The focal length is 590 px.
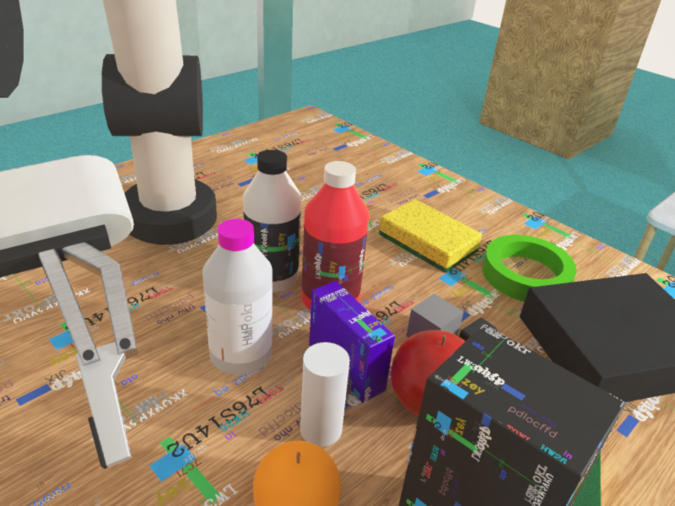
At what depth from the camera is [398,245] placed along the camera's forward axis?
75.0 centimetres

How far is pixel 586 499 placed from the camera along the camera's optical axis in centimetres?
43.3

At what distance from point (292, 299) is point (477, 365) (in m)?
0.33

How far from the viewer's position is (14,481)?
459mm

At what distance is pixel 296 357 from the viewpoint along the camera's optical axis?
1.917 ft

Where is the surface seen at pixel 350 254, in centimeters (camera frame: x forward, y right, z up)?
(59.2, 1.3, -0.1)

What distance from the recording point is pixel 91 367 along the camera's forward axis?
0.25 meters

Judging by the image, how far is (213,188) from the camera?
2.747 feet

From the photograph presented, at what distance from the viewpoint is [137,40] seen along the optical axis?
0.58 metres

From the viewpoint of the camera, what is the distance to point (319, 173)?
2.931ft

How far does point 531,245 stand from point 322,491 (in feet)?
1.46

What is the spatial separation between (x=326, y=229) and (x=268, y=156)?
0.10 metres

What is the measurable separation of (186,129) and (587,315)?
0.47 meters

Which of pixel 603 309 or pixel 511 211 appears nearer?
pixel 603 309

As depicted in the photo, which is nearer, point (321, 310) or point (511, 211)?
point (321, 310)

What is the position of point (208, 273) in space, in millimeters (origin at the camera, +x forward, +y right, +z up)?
(510, -111, -18)

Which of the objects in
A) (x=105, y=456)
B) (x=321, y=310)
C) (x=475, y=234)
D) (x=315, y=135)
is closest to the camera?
(x=105, y=456)
